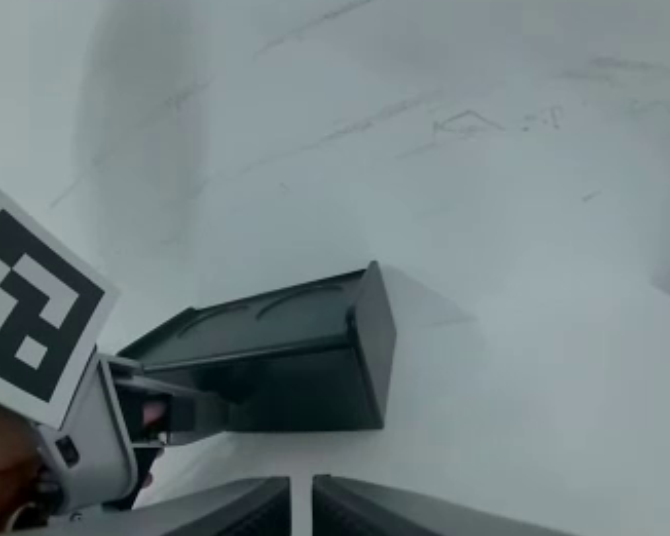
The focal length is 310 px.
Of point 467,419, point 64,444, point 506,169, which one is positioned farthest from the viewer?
point 506,169

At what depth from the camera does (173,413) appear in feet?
0.44

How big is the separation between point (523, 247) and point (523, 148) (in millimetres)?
91

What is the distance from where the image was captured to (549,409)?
18.9cm

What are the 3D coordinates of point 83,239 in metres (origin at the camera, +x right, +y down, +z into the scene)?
(-0.387, -0.060, 0.399)

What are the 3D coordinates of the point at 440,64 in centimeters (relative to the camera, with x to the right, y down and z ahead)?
(9.8, -18.6, 26.4)

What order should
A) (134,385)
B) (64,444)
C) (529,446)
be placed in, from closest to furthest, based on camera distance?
(64,444), (134,385), (529,446)

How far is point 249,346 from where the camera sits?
0.21 m

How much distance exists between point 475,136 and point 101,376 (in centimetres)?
32.4

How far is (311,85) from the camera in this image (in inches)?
11.46

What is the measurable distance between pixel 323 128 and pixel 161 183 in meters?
0.21

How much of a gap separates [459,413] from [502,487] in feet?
0.23

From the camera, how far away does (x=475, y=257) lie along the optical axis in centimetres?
29.7

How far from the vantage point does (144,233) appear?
0.37 m

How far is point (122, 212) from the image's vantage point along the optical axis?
1.218ft

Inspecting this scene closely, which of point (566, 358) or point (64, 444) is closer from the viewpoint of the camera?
point (64, 444)

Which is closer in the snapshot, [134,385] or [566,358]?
[134,385]

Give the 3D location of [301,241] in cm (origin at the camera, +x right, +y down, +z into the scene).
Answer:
(-3.5, -2.9, 33.1)

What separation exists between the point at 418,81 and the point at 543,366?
0.884 ft

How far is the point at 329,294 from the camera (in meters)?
0.28

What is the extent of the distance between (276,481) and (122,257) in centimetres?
42.8

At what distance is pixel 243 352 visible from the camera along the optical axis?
20.7cm

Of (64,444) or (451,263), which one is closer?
(64,444)
